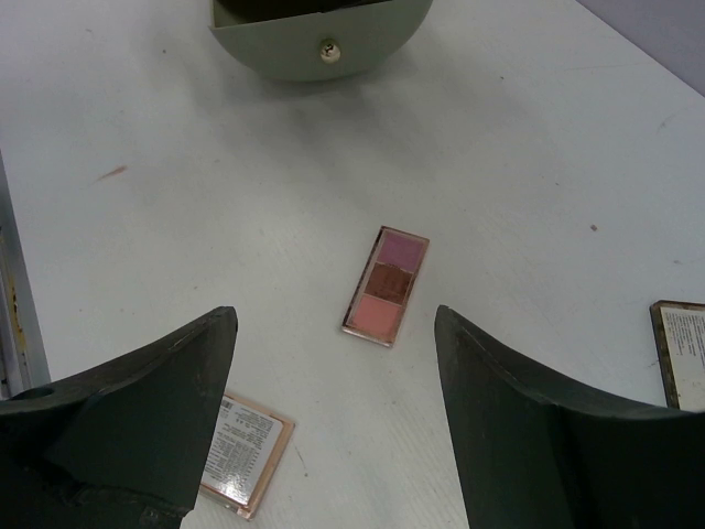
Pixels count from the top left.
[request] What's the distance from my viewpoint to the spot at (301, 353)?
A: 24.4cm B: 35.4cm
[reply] B
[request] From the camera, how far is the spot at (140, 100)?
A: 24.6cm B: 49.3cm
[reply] B
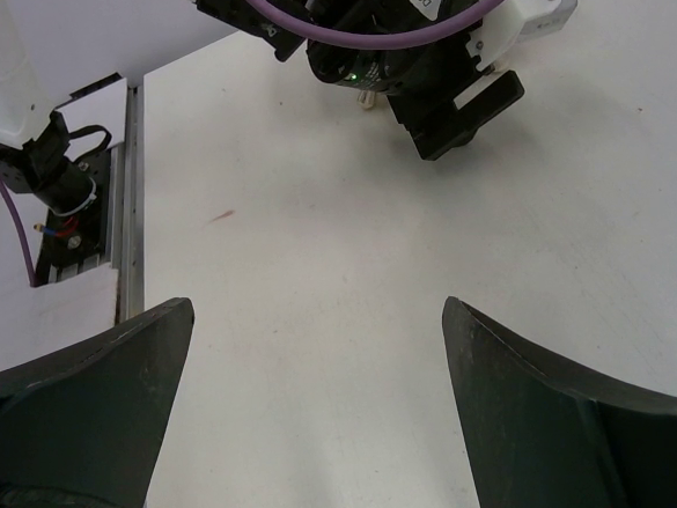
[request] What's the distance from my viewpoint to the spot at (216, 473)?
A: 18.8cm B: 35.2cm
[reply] B
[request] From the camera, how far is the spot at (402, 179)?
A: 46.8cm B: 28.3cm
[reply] A
